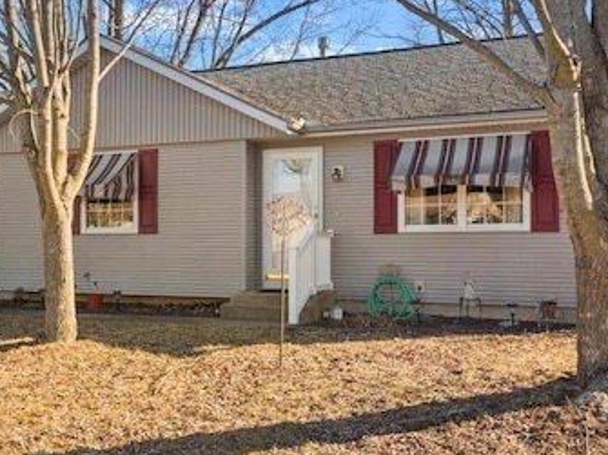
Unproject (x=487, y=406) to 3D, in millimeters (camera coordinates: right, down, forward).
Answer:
(1313, 1294, 5385)

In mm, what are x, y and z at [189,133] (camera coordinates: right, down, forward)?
(-1896, -1559, 11829)

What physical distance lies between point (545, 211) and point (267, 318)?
419 centimetres

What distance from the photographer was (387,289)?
36.4 ft

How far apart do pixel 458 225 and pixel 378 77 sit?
11.6 ft

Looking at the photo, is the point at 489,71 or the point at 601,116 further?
the point at 489,71

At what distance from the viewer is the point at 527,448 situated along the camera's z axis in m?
4.59

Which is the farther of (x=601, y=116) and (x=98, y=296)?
(x=98, y=296)

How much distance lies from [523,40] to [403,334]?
650 cm

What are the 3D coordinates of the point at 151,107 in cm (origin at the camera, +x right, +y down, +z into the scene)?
(-260, -204, 1212)

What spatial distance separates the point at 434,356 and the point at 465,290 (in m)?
3.07

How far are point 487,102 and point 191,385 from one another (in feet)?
21.0

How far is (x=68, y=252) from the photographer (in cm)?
843

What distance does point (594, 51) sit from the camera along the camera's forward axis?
554cm

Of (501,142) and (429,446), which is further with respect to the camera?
(501,142)

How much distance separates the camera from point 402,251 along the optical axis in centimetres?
1107

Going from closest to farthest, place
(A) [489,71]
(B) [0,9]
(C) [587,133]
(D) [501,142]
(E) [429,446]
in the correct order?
(E) [429,446] < (C) [587,133] < (B) [0,9] < (D) [501,142] < (A) [489,71]

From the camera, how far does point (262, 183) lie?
1185cm

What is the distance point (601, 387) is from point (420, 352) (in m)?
3.03

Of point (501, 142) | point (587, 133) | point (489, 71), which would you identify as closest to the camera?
point (587, 133)

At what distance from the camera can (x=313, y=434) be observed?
5.03 m

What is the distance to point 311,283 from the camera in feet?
35.0

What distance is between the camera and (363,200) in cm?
1128
